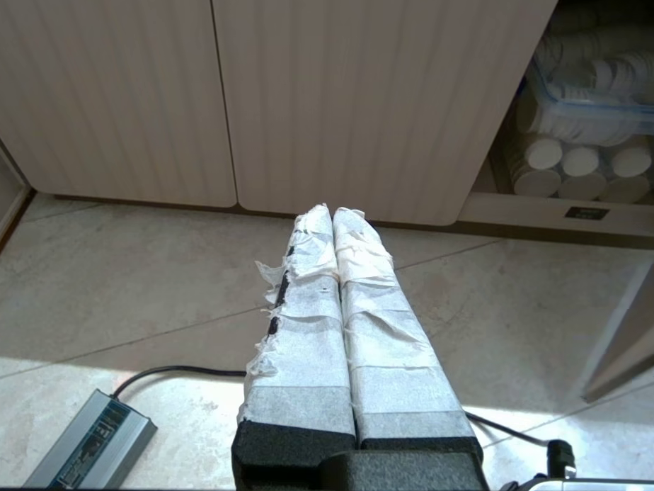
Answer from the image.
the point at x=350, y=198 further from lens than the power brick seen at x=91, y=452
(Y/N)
Y
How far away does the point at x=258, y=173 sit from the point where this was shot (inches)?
Around 33.2 in
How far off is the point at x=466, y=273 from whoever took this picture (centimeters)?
Around 93.2 cm
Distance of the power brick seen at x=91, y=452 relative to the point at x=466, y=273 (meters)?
Around 0.720 m
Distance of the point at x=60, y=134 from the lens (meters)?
Around 0.785 m
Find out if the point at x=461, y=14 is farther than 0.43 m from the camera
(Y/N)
Y
